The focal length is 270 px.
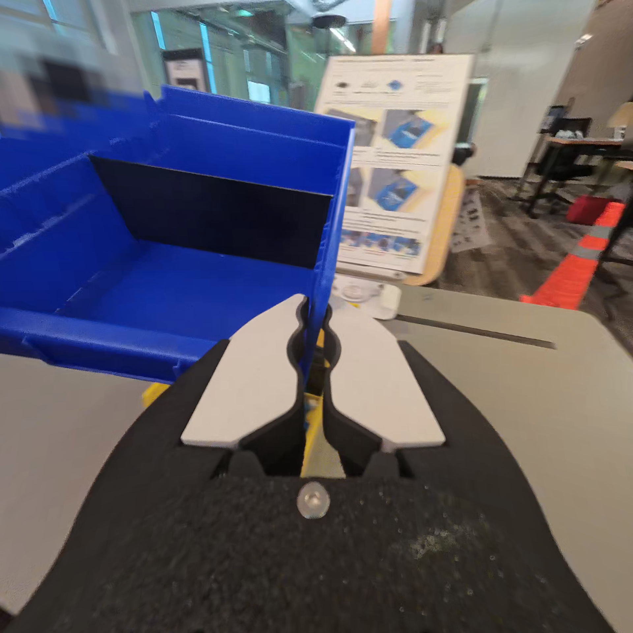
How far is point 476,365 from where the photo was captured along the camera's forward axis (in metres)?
0.506

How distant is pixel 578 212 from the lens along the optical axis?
3.280 m

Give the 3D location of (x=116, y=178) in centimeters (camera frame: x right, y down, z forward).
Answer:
(-16.2, -11.1, 21.4)

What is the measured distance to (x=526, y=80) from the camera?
4622 millimetres

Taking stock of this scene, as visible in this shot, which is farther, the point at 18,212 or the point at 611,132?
the point at 611,132

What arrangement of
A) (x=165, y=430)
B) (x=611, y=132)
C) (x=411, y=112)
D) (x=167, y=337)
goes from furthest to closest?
(x=611, y=132)
(x=411, y=112)
(x=167, y=337)
(x=165, y=430)

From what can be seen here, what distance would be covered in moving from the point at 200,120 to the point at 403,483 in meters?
0.371

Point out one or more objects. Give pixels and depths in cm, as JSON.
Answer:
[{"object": "poster board", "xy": [394, 154], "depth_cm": 52.0}, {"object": "grey table", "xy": [513, 394], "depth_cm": 45.4}, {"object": "orange cone", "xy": [575, 267], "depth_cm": 153.6}]

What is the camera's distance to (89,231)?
0.704ft

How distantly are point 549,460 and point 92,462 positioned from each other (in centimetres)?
62.1

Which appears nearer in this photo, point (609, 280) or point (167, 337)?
point (167, 337)

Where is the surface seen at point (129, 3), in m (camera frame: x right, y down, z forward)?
(-3.110, -5.203, 4.414)

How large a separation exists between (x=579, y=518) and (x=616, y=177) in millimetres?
5655

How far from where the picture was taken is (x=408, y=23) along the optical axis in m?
4.346

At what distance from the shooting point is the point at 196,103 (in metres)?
0.281

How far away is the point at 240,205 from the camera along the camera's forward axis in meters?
0.219

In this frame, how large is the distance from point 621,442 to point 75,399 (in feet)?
2.762

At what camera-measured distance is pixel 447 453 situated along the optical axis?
0.061 meters
